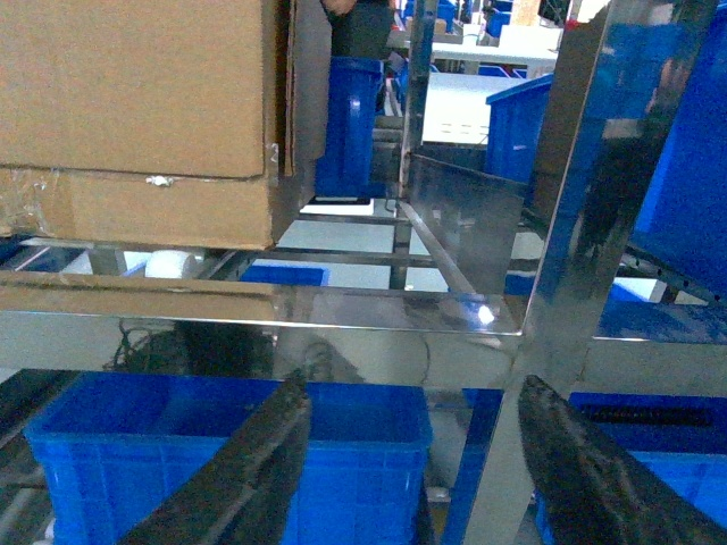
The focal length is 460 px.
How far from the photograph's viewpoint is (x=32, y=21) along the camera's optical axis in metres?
0.24

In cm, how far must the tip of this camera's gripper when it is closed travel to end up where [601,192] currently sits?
14.3

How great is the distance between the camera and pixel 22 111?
0.26 metres

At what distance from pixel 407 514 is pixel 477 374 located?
1.228 ft

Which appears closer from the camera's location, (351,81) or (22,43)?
(22,43)

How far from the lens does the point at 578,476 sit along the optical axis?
0.229ft

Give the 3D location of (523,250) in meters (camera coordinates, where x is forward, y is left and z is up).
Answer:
(0.232, -0.078, 0.016)

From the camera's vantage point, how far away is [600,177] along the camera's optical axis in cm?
19.1

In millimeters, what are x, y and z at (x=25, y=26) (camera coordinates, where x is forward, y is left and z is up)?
(240, 183, 135)

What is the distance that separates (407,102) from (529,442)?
0.85 m

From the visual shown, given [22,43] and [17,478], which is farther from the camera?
[17,478]

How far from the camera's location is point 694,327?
239 millimetres

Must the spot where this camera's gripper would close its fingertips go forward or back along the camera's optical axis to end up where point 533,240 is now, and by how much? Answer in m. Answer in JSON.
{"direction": "forward", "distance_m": 0.118}

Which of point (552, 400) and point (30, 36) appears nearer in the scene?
point (552, 400)

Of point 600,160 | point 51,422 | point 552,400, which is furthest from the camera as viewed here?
point 51,422

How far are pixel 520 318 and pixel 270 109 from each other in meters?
0.18

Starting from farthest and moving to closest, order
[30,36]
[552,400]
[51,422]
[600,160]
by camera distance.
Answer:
[51,422] > [30,36] > [600,160] > [552,400]

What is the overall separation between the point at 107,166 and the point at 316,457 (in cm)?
35.6

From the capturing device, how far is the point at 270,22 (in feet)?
0.83

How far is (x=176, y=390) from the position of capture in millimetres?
749

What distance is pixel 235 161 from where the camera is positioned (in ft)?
0.87

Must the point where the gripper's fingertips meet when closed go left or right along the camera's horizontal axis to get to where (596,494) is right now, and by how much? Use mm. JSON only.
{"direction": "right", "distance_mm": 26}

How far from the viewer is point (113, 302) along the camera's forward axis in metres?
0.23

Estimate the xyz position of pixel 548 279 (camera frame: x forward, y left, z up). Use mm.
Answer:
(211, -83, 0)

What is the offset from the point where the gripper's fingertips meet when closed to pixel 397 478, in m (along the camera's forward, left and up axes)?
(0.405, -0.021, -0.200)

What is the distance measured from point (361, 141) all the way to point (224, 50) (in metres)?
0.40

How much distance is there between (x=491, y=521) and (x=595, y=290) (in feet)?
0.55
